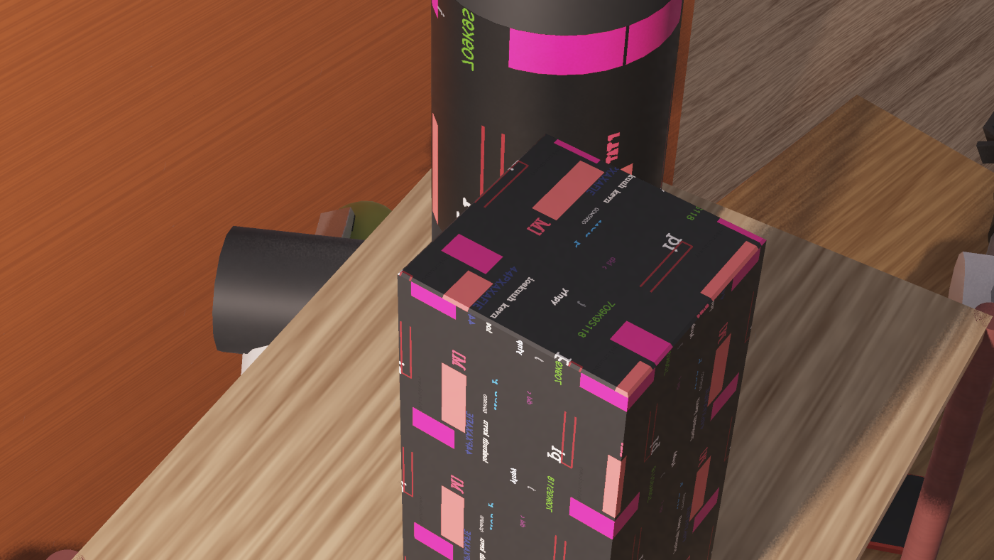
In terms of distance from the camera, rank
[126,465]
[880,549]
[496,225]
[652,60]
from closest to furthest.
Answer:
[496,225] < [652,60] < [880,549] < [126,465]

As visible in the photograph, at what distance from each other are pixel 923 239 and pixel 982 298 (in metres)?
0.22

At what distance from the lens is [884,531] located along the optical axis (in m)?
1.43

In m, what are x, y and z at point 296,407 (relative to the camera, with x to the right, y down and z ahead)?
(-0.075, 0.048, 0.714)

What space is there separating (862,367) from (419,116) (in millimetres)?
950

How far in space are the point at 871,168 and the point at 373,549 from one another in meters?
1.14

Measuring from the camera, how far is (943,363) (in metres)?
0.74

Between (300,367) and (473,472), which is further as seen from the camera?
(300,367)

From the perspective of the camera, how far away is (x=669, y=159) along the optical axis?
2047mm

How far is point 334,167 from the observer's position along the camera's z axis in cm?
159.1

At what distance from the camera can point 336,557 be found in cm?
66.7

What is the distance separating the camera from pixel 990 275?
1457mm

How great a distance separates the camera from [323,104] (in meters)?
1.53

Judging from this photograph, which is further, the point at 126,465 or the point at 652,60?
the point at 126,465

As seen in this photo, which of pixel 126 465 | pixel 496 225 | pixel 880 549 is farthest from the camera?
pixel 126 465

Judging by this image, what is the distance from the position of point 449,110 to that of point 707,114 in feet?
7.43

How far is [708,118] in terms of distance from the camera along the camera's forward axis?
2.90 metres

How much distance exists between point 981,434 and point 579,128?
0.94 metres

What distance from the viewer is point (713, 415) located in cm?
55.6

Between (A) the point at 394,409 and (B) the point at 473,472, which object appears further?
(A) the point at 394,409

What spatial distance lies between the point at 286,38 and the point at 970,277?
1.810ft

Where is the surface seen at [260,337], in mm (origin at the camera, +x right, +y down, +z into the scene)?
(-142, 35, 1145)

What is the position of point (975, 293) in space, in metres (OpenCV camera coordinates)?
(0.363, 0.010, 1.450)
